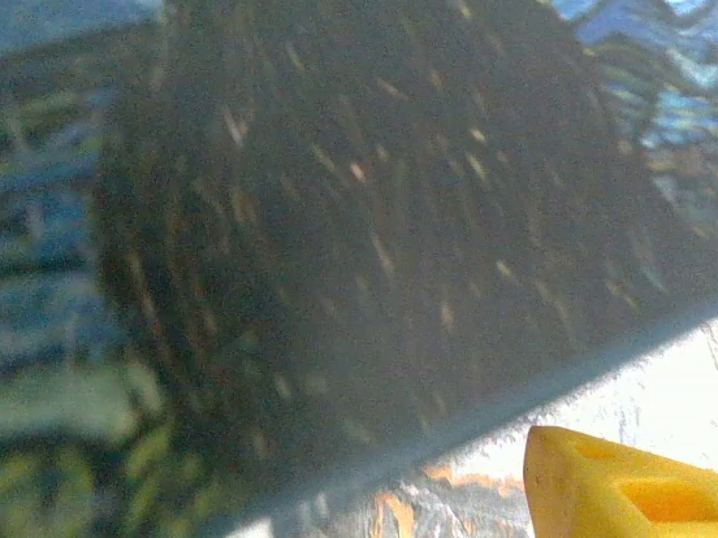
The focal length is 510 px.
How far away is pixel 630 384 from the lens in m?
0.162

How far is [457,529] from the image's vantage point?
121 mm

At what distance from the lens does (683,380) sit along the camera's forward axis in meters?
0.177

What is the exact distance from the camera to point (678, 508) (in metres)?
0.070

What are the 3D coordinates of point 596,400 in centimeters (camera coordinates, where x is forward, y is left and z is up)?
(15.2, -7.1, -4.0)

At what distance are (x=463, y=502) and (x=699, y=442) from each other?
107mm

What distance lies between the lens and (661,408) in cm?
16.8

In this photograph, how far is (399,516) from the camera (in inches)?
4.49

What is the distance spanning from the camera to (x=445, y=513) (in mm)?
120

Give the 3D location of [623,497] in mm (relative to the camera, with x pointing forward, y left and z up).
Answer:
(66, -34, -30)

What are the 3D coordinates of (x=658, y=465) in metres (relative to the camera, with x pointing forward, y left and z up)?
(0.073, -0.043, -0.028)

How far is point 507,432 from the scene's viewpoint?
13.6 cm

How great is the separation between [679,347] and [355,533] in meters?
0.137

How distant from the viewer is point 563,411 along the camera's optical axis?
145 millimetres
